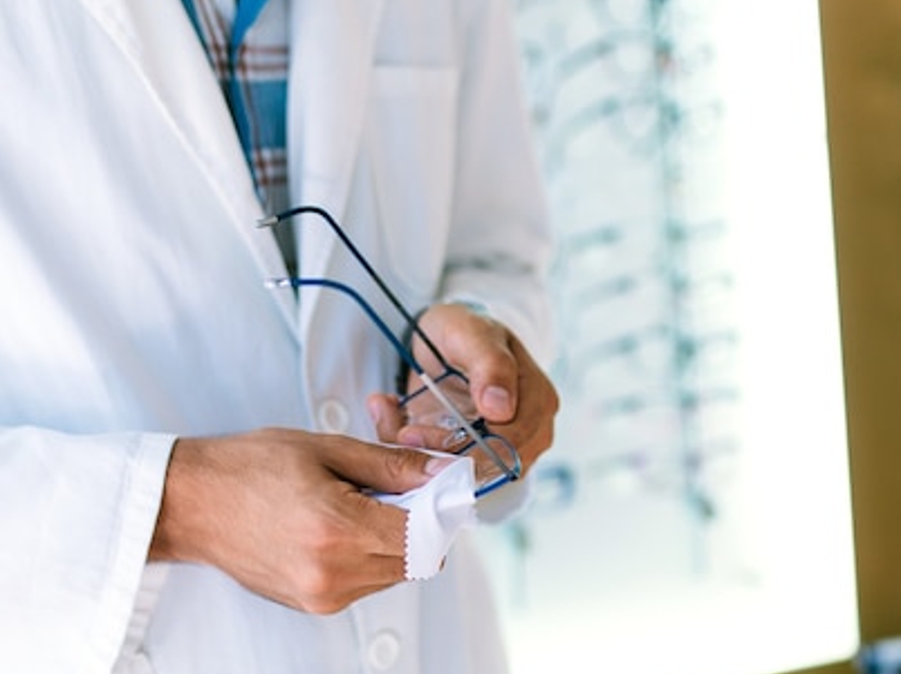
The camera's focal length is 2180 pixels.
Question: What is the maximum extent of the eyeglasses?
Answer: 17.8 centimeters

Question: Where along the depth axis is the white cleaning cloth, counting from the camera?
Answer: 96.2 centimeters

